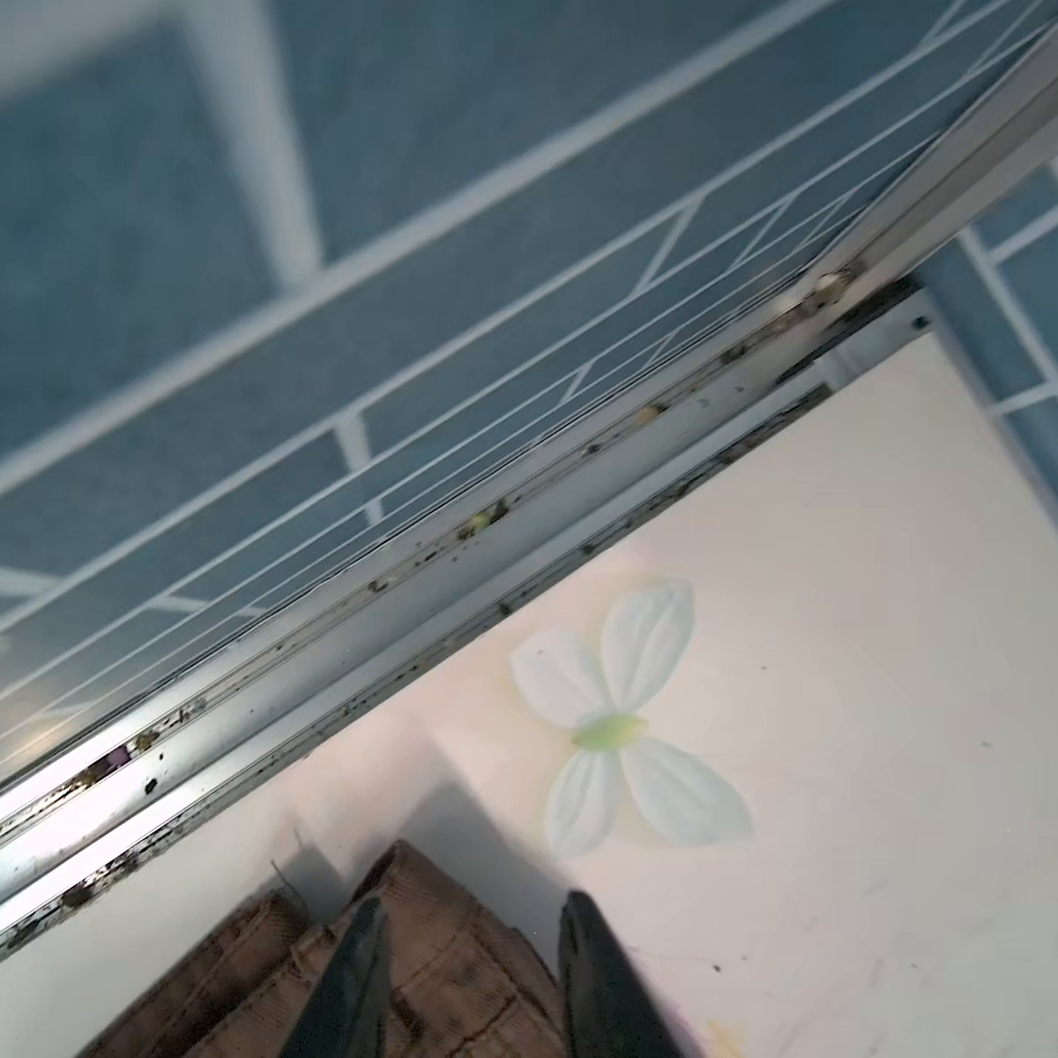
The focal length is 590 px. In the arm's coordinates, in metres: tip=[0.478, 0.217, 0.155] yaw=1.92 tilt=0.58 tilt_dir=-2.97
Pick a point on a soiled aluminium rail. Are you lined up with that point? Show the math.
Soiled aluminium rail: at (287, 660)
Where the gripper would land: (425, 745)
Offset right in the picture ~ -0.062 m
Offset up in the picture ~ 0.032 m
Picture right, in the arm's axes = (cos(yaw), sin(yaw)) = (cos(1.92), sin(1.92)) = (-0.342, 0.940)
Picture up, in the arm's axes = (-sin(yaw), cos(yaw)) = (-0.940, -0.342)
Move = offset right * picture right + offset up * picture up = -0.062 * (-0.342, 0.940) + 0.032 * (-0.940, -0.342) = (-0.009, -0.069) m
Target = tip + move = (0.478, 0.217) + (-0.009, -0.069) = (0.469, 0.148) m
Distance to move = sqrt((-0.009)**2 + (-0.069)**2) = 0.070 m
Lined up (within 0.02 m)? 0.070 >= 0.02, so no
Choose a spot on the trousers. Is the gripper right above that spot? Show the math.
Trousers: at (452, 954)
Where the gripper would land: (425, 745)
Offset right in the picture ~ 0.010 m
Offset up in the picture ~ -0.067 m
Picture right, in the arm's axes = (cos(yaw), sin(yaw)) = (cos(1.92), sin(1.92)) = (-0.342, 0.940)
Picture up, in the arm's axes = (-sin(yaw), cos(yaw)) = (-0.940, -0.342)
Move = offset right * picture right + offset up * picture up = 0.010 * (-0.342, 0.940) + (-0.067) * (-0.940, -0.342) = (0.060, 0.032) m
Target = tip + move = (0.478, 0.217) + (0.060, 0.032) = (0.538, 0.249) m
Distance to move = sqrt(0.060**2 + 0.032**2) = 0.068 m
Lined up (within 0.02 m)? 0.068 >= 0.02, so no
